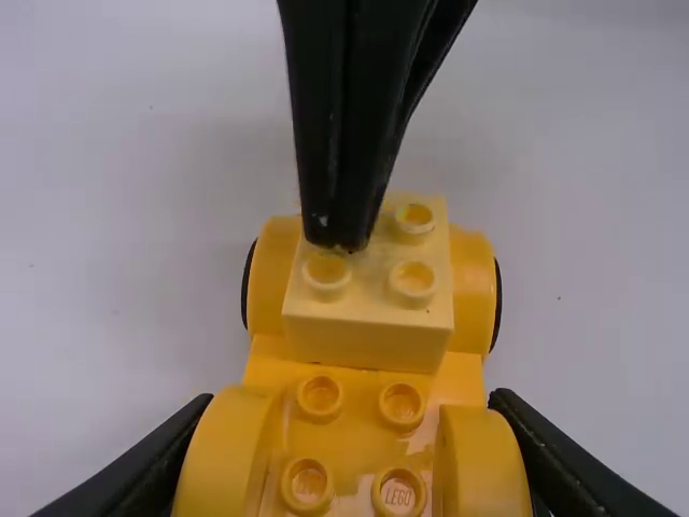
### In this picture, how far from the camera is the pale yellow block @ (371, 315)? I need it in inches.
3.1

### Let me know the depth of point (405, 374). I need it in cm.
9.0

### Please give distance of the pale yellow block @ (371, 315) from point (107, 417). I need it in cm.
7.3

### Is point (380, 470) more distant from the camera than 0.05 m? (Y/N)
Y

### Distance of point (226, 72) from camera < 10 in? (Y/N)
Y

